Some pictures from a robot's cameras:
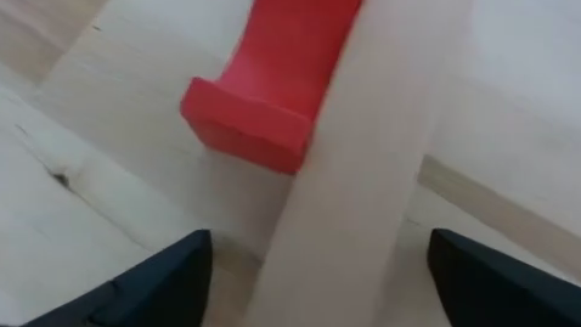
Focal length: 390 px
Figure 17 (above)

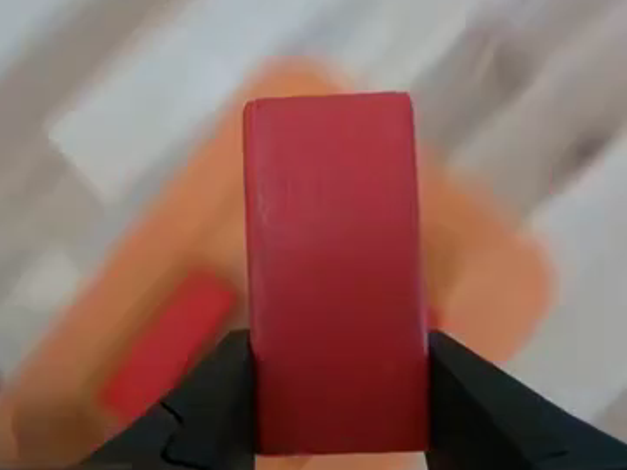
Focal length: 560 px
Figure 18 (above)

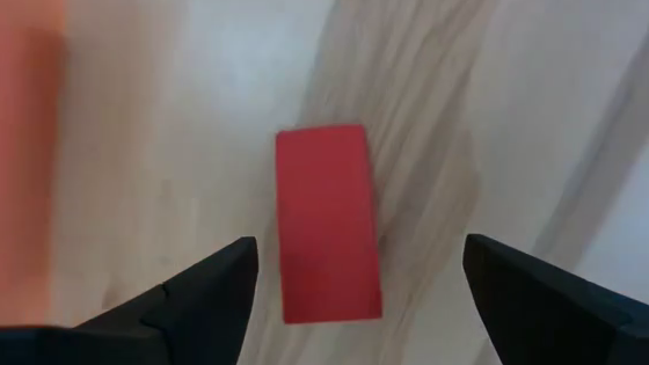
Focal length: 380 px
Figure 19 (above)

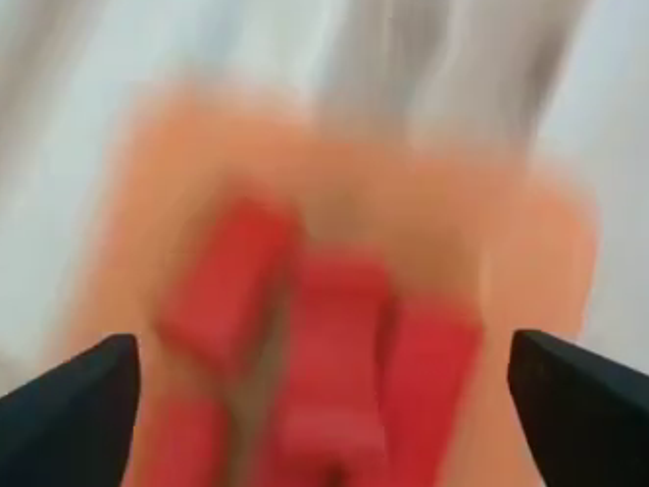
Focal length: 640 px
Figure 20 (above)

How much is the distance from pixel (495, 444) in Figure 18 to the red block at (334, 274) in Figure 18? 3.7 cm.
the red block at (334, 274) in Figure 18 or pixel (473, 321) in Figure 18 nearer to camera The red block at (334, 274) in Figure 18.
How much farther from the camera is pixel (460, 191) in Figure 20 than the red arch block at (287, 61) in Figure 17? 11.7 cm.
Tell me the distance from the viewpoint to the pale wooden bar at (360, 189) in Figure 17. 10.1 cm.
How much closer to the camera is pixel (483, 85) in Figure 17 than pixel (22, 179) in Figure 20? 9.5 cm.
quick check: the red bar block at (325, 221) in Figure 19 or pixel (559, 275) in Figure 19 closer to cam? Pixel (559, 275) in Figure 19.
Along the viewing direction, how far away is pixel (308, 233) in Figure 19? 11.8 cm.
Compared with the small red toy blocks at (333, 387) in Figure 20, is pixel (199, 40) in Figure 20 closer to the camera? No.
